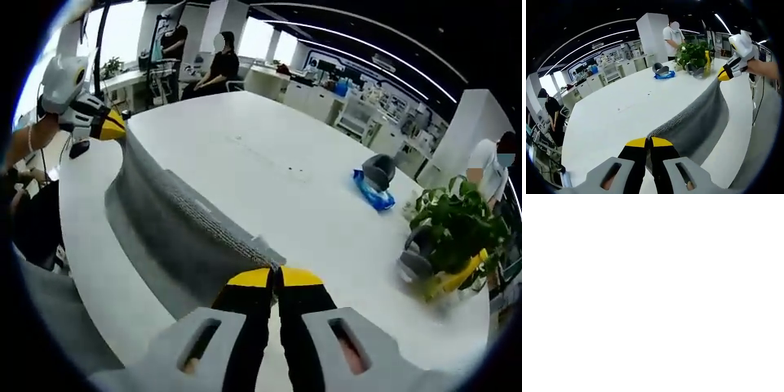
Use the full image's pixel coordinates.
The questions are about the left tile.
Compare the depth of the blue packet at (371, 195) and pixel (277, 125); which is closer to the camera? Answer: The blue packet at (371, 195).
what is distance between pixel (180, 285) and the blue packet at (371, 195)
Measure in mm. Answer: About 527 millimeters.
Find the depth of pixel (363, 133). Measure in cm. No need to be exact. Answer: About 216 centimeters.
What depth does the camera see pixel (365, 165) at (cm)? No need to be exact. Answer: About 48 centimeters.
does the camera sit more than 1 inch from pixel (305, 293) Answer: Yes.
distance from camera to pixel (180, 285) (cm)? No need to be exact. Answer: About 18 centimeters.
